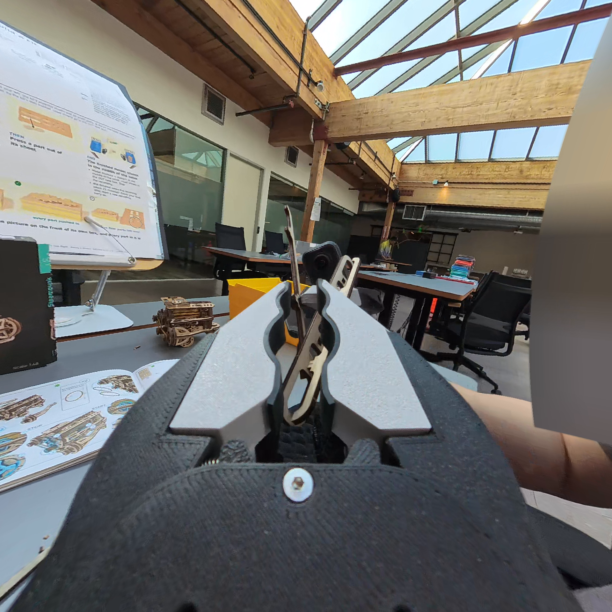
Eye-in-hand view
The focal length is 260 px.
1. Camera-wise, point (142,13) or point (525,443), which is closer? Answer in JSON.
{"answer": "point (525,443)"}
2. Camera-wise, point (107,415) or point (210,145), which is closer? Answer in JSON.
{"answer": "point (107,415)"}
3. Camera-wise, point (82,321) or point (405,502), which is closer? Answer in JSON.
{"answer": "point (405,502)"}
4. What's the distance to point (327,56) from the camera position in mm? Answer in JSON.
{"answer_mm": 4102}
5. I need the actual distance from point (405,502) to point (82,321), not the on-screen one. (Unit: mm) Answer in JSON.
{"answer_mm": 635}
